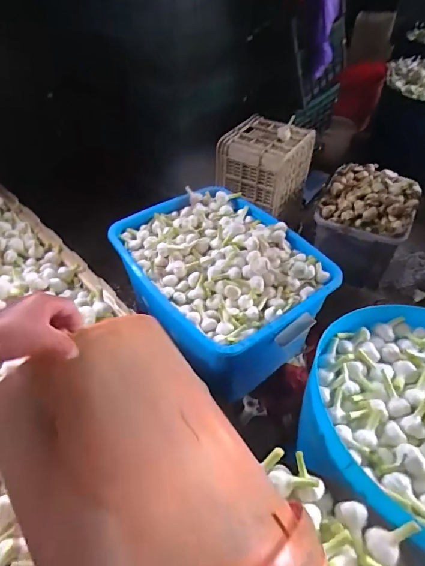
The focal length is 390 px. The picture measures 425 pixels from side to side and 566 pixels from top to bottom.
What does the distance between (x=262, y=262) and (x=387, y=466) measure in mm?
590

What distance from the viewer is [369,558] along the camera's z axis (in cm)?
65.9

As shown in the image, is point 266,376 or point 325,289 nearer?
point 325,289

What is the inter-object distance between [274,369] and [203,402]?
2.869ft

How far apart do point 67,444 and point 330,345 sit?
774 mm

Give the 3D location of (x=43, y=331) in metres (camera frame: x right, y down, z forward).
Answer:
(-0.171, 0.050, 0.397)

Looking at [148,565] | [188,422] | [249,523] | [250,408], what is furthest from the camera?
[250,408]

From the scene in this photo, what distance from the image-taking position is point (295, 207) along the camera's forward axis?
6.899 ft

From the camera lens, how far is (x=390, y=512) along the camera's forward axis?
0.737 m

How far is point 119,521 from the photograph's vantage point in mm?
386

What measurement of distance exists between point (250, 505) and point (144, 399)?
160 millimetres

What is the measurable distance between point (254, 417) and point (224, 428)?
0.861 meters

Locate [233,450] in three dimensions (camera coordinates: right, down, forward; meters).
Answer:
(0.026, 0.204, 0.477)

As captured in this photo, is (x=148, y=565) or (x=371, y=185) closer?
(x=148, y=565)

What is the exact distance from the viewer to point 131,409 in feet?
1.415

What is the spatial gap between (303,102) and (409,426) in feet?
4.289

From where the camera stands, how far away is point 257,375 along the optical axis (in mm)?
1297

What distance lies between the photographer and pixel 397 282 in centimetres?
171.8

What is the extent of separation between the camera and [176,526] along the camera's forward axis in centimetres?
37.8

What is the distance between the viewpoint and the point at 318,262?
3.990 feet

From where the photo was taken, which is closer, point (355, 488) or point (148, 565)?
point (148, 565)

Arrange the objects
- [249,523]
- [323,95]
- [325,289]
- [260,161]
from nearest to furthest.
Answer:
[249,523] < [325,289] < [260,161] < [323,95]

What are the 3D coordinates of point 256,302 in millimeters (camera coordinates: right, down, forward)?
(125, 56, 1125)
